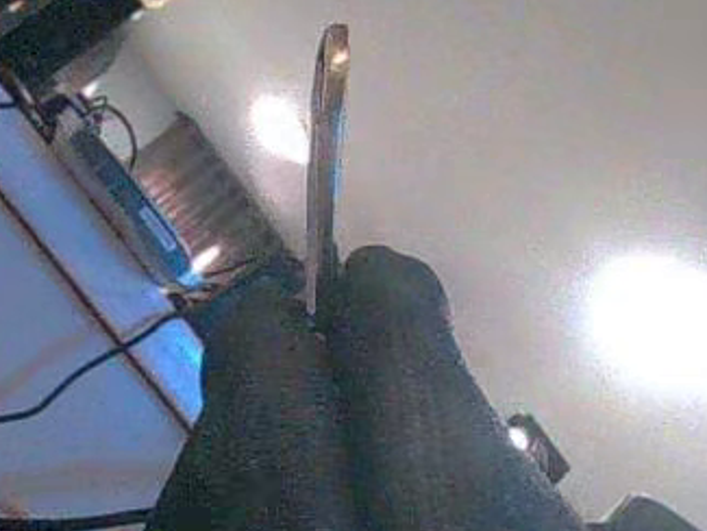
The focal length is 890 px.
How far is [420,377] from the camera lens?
7.6cm

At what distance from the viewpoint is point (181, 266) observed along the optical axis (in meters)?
0.472

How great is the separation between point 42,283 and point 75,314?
1.01 inches

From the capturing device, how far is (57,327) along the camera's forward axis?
489mm

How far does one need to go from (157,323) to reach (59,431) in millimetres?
84

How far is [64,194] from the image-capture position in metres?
0.480

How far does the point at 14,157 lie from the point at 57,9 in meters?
0.119

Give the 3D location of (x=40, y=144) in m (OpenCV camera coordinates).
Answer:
(-0.177, -0.068, 0.476)

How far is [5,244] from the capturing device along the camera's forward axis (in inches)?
18.92

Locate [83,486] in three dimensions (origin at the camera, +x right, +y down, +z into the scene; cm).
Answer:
(-15.7, 12.8, 49.2)

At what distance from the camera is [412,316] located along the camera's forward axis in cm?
8.5

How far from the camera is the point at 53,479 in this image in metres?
0.486

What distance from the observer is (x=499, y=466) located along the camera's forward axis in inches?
2.67

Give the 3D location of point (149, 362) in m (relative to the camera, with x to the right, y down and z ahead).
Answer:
(-0.120, 0.057, 0.501)

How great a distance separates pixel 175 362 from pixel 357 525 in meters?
0.454

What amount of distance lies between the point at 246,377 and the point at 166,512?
15 mm

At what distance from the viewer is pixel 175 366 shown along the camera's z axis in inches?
19.91
